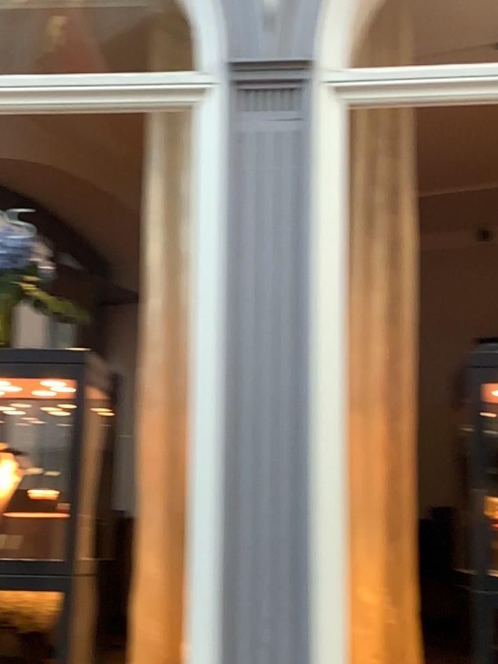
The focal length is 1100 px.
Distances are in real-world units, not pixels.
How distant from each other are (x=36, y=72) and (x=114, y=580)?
2133mm

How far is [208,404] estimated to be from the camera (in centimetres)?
328

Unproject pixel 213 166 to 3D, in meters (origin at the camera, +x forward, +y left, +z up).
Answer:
(3.42, 0.11, 0.52)

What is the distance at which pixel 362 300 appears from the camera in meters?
3.36

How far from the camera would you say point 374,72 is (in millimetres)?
3447

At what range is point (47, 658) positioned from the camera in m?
4.25

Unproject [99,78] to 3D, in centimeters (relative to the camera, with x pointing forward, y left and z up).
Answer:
(359, 49, 84)

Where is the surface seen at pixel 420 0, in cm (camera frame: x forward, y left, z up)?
(454, -71, 137)

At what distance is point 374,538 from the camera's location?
3243mm

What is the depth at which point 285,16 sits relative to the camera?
354 cm

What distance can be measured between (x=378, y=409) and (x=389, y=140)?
853 mm

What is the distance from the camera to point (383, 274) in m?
3.36

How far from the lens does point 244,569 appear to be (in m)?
3.24

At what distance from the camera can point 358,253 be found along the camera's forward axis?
3.39 meters
